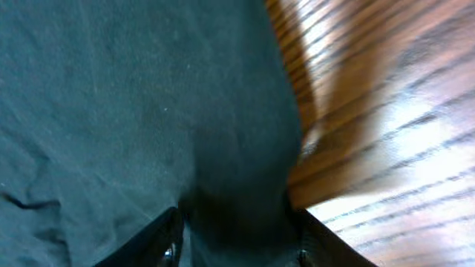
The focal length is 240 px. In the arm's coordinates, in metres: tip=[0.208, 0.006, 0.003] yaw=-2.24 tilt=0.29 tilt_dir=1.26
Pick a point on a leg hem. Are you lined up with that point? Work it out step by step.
Leg hem: at (245, 185)
Where the gripper would land: (236, 214)
Gap right in the image ≈ 0.002 m
Gap up in the image ≈ 0.014 m
Image right, in the arm's axes = (cos(yaw), sin(yaw)) = (cos(-2.24), sin(-2.24)) = (-0.620, -0.784)
Image up, in the arm's axes = (-sin(yaw), cos(yaw)) = (0.784, -0.620)
Move = gap right × image right + gap up × image up = 0.002 × (-0.620, -0.784) + 0.014 × (0.784, -0.620) = (0.010, -0.010) m
New position = tip + move = (0.208, 0.006) + (0.010, -0.010) = (0.218, -0.004) m
Distance to move = √(0.010² + (-0.010)²) = 0.014 m
Lined up (within 0.02 m)? 0.014 < 0.02, so yes
